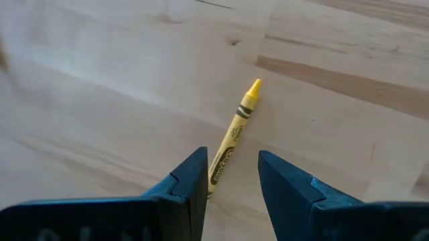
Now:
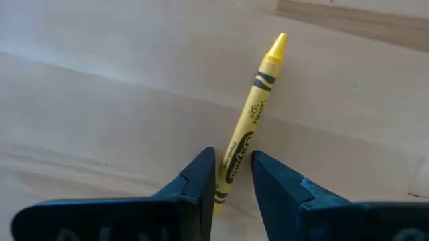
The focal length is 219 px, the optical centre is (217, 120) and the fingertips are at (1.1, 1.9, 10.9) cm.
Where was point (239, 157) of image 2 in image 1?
[221, 165]
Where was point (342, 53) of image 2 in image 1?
[302, 96]
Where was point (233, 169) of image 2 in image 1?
[217, 173]
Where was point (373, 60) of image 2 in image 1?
[325, 103]
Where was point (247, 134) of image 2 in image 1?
[228, 148]
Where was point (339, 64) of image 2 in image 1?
[300, 104]
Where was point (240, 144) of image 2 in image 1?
[223, 155]
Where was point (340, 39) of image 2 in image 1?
[301, 86]
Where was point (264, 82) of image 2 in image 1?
[243, 112]
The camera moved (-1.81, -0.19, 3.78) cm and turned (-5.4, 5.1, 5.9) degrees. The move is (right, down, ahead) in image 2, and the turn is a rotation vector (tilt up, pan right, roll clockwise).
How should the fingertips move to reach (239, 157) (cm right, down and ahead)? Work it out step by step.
Match in image 1: (221, 165)
Lens distortion: small
Without the rotation = (221, 165) rotated by (5.4, -5.1, -5.9) degrees = (205, 144)
Disparity in x = 205 - 239 = -34 px
Pixels from centre = 205 - 217 = -12 px
Depth = (focal length * move right - pixels from centre * move ahead) / disparity = (219 * (-1.81) - (-12) * 3.78) / (-34) = (-396.39 - (-45.36)) / (-34) = -351.03 / (-34) = 10.3 cm
Right of the camera = (x - centre x) * depth / focal length = (239 - 217) * 10.3 / 219 = 1.0 cm
Down from the camera = (y - centre y) * depth / focal length = (157 - 120) * 10.3 / 219 = 1.7 cm
From the fingertips = (right, down, depth) - fingertips = (1.0, 1.7, 10.3) - (1.1, 1.9, 10.9) = (-0.1, -0.2, -0.6) cm
If I closed now, would that point be between the fingertips? yes
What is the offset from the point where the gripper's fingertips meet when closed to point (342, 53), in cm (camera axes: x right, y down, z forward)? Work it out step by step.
Match in image 1: (302, 96)
Lens distortion: small
Without the rotation = (302, 96) rotated by (5.4, -5.1, -5.9) degrees = (278, 68)
Disparity in x = 278 - 342 = -64 px
Pixels from centre = 278 - 217 = 61 px
Depth = (focal length * move right - pixels from centre * move ahead) / disparity = (219 * (-1.81) - 61 * 3.78) / (-64) = (-396.39 - 230.58) / (-64) = -626.97 / (-64) = 9.8 cm
Right of the camera = (x - centre x) * depth / focal length = (342 - 217) * 9.8 / 219 = 5.6 cm
Down from the camera = (y - centre y) * depth / focal length = (53 - 120) * 9.8 / 219 = -3.0 cm
From the fingertips = (right, down, depth) - fingertips = (5.6, -3.0, 9.8) - (1.1, 1.9, 10.9) = (4.5, -4.9, -1.1) cm
If I closed now, would that point be between the fingertips? no
